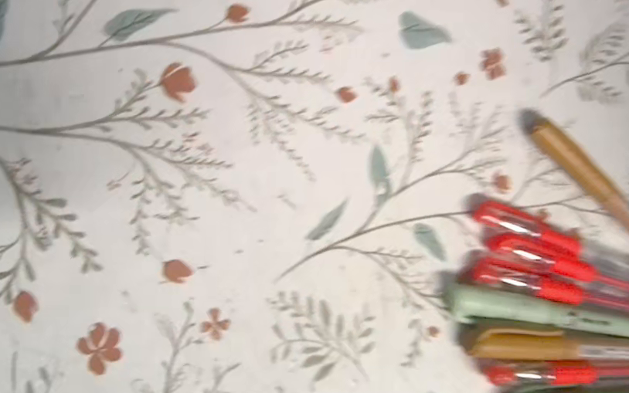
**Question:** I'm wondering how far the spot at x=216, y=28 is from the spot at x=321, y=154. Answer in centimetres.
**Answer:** 7.1cm

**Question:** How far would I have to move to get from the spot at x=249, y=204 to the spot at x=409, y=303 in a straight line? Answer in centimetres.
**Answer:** 9.0cm

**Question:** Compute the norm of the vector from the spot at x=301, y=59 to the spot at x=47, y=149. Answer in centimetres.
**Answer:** 11.7cm

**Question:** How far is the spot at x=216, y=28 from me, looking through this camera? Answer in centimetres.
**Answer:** 22.5cm

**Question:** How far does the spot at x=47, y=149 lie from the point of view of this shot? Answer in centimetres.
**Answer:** 19.1cm

